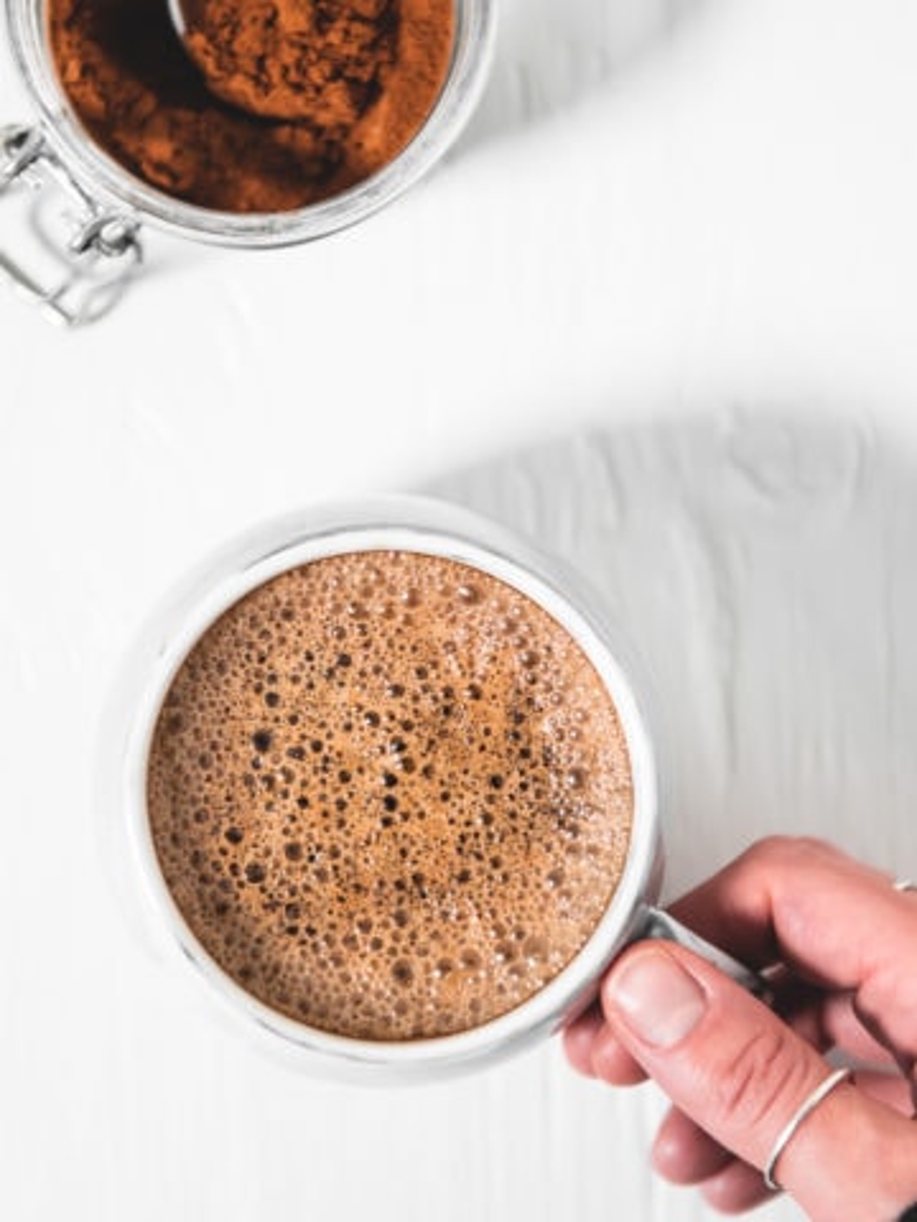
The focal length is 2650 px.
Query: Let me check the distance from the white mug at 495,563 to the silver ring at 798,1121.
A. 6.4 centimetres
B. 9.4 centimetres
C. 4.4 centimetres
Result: B
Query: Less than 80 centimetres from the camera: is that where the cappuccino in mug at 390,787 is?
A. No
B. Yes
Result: B
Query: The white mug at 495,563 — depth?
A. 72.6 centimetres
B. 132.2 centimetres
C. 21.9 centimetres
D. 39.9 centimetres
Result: D
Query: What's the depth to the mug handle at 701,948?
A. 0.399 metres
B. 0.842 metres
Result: A
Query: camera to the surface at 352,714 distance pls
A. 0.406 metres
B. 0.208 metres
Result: A
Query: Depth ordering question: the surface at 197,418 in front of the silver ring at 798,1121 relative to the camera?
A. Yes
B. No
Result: B
